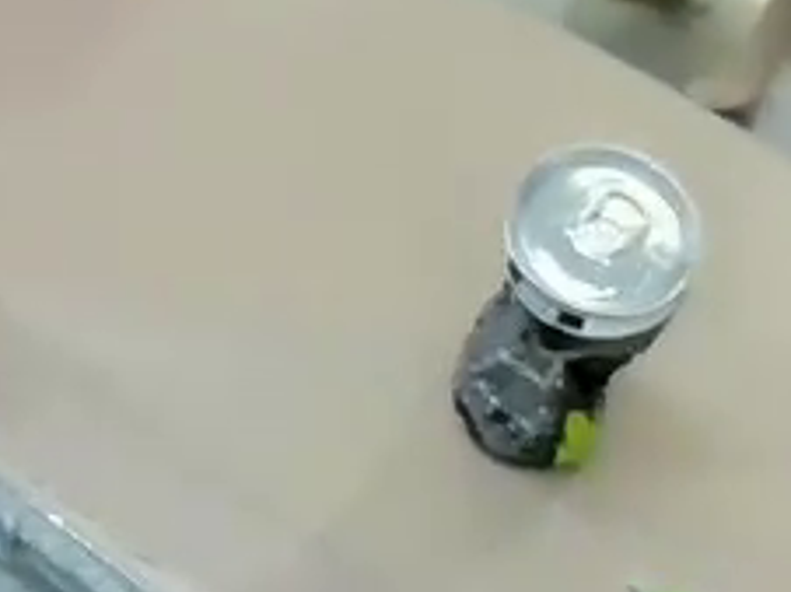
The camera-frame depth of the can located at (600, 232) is 0.330 m.
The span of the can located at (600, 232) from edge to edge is 0.044 m.
